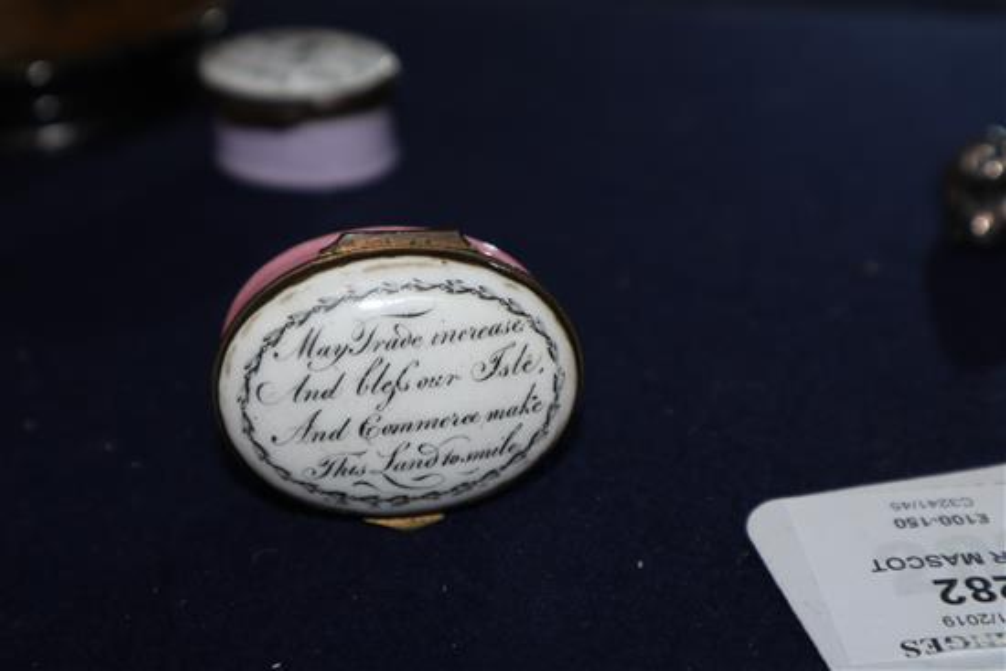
### Please, the length of the white enamel lid with script at (397, 384)?
Estimated 0.045m.

